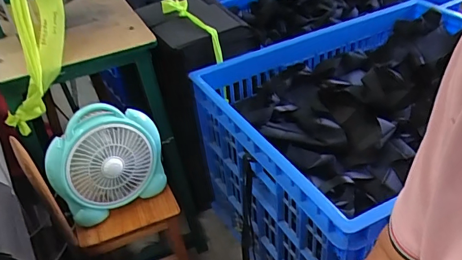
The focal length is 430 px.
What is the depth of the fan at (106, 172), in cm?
95.4
